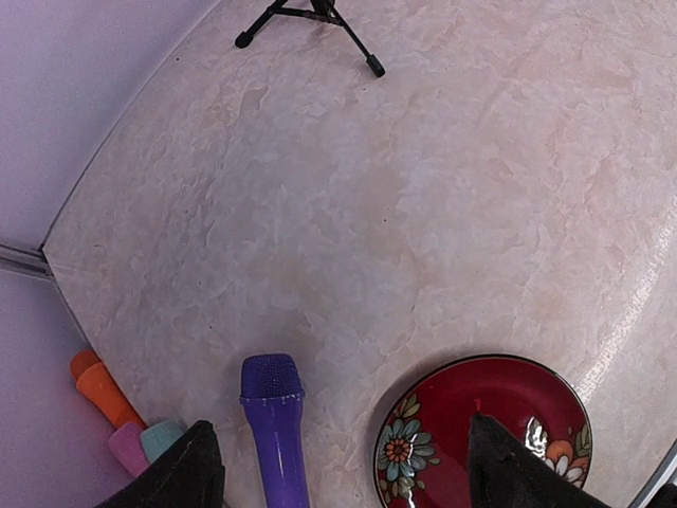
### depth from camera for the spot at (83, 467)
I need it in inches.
9.8 in, roughly.

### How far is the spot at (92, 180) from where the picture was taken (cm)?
Looks like 41.8 cm.

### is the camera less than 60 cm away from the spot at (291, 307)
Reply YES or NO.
YES

